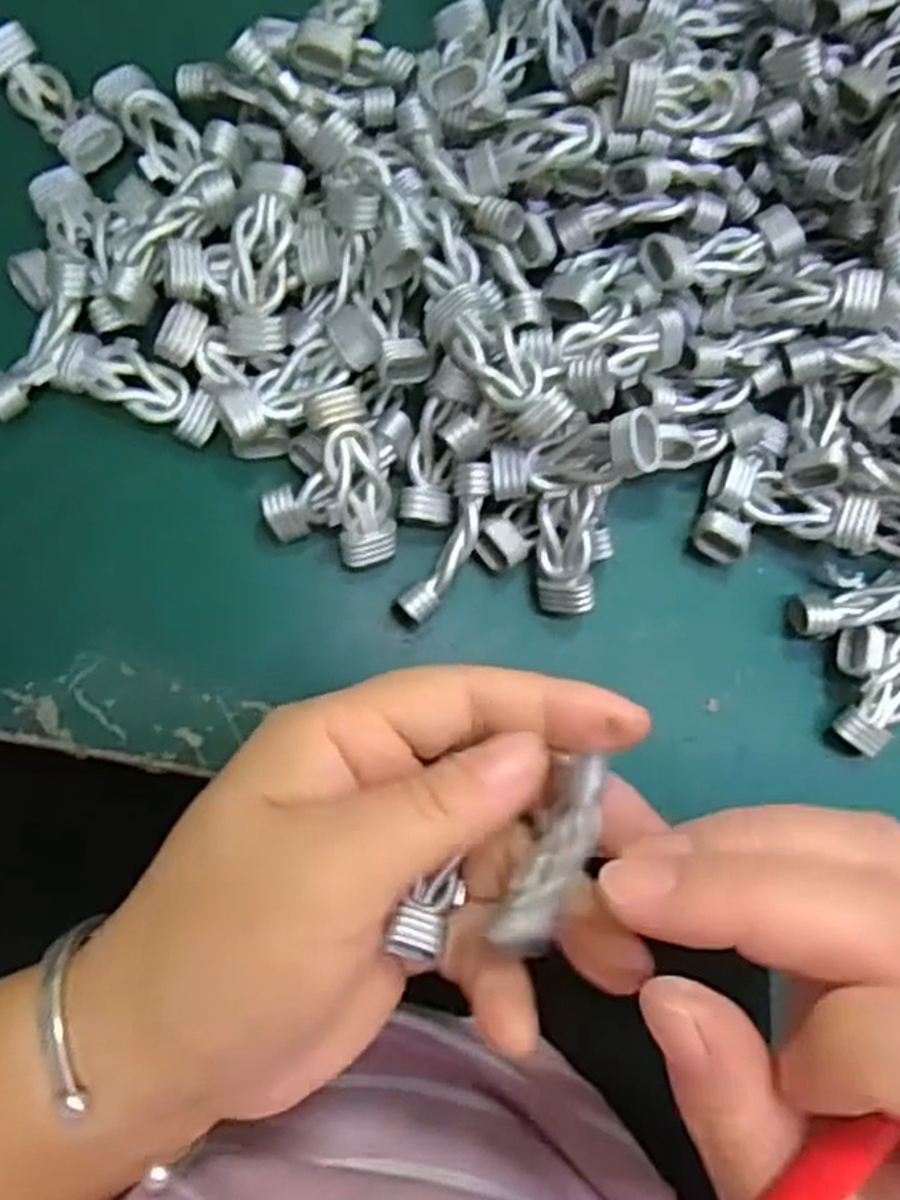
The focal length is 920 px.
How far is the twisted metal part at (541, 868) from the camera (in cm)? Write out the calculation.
Endpoints: (597, 754), (514, 954)
Actual size ≈ 4.7 cm
Size in pixels = √((597 - 514)² + (954 - 754)²) = 217 px
Distance from the camera = focal length · actual size / size in pixels = 920 · 4.7 / 217 = 19.9 cm
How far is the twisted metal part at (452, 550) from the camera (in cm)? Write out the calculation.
Endpoints: (486, 465), (411, 625)
Actual size ≈ 4.7 cm
Size in pixels = √((486 - 411)² + (625 - 465)²) = 177 px
Distance from the camera = focal length · actual size / size in pixels = 920 · 4.7 / 177 = 24.4 cm
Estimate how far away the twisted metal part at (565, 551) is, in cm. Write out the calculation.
Endpoints: (572, 489), (569, 617)
Actual size ≈ 3.4 cm
Size in pixels = √((572 - 569)² + (617 - 489)²) = 128 px
Distance from the camera = focal length · actual size / size in pixels = 920 · 3.4 / 128 = 24.4 cm
